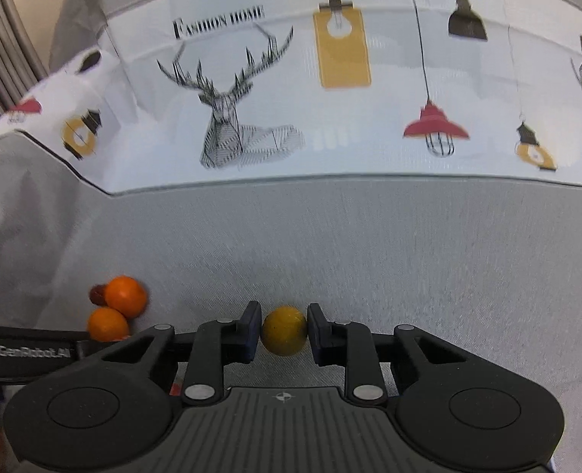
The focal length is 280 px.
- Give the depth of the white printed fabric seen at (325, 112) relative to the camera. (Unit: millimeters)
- It's about 310 millimeters away.
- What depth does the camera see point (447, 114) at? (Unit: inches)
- Approximately 10.9 inches.
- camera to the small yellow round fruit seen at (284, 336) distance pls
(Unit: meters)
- It's roughly 0.123 meters from the lens.
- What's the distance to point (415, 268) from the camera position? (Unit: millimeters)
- Roughly 204 millimeters from the viewpoint.
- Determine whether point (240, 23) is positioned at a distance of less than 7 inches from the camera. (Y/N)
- N
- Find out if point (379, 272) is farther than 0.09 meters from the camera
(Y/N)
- Y
